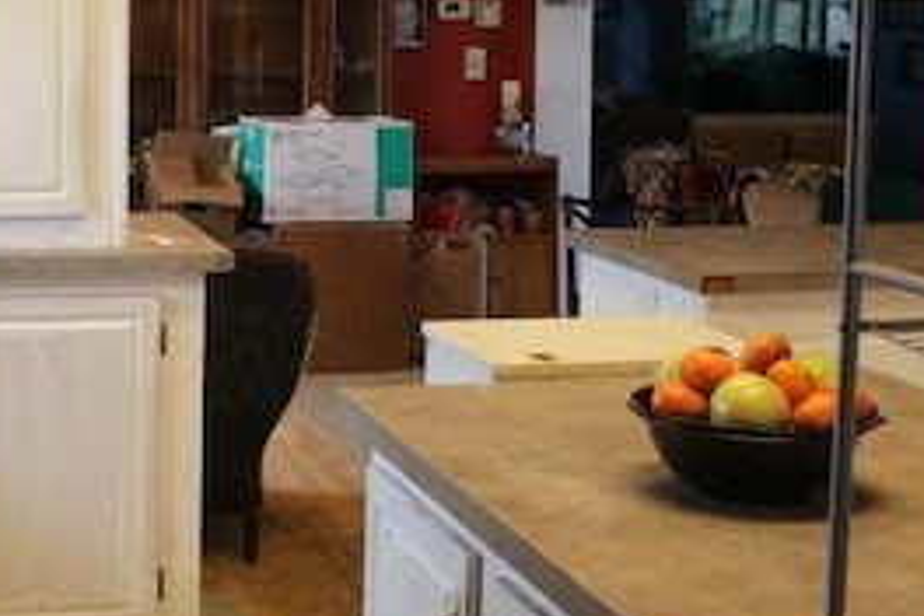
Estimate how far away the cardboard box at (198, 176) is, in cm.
672.3
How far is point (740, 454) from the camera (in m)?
1.874
